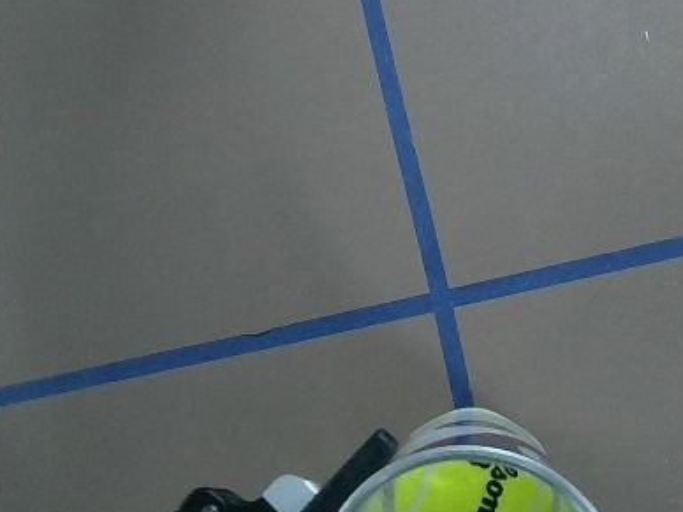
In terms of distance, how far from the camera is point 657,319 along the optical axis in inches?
15.28

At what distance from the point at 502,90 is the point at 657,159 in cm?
8.5

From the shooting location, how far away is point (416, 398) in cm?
40.3

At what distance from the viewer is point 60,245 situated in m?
0.448

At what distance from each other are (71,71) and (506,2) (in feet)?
0.774

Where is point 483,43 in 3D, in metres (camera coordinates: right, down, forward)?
(0.073, -0.110, 0.423)

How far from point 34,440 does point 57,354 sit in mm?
46

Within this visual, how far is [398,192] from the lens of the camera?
419mm

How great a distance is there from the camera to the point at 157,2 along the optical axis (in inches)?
18.05

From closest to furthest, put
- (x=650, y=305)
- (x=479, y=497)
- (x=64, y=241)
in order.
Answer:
1. (x=479, y=497)
2. (x=650, y=305)
3. (x=64, y=241)

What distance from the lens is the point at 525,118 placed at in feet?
1.357

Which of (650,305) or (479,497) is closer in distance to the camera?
(479,497)

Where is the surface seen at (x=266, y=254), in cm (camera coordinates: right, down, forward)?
(-3.8, -0.1, 42.7)

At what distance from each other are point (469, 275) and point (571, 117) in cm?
9.6

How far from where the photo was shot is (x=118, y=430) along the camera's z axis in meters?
0.428

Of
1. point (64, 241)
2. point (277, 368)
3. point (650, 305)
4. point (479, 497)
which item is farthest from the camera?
point (64, 241)

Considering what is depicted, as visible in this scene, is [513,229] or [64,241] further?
[64,241]

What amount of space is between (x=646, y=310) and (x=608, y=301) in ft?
0.063

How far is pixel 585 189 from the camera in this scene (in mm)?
403

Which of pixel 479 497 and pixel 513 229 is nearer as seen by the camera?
pixel 479 497

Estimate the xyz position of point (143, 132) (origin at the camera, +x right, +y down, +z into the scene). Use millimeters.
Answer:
(-105, -65, 448)

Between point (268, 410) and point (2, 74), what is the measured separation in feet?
0.777

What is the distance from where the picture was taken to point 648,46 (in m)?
0.408
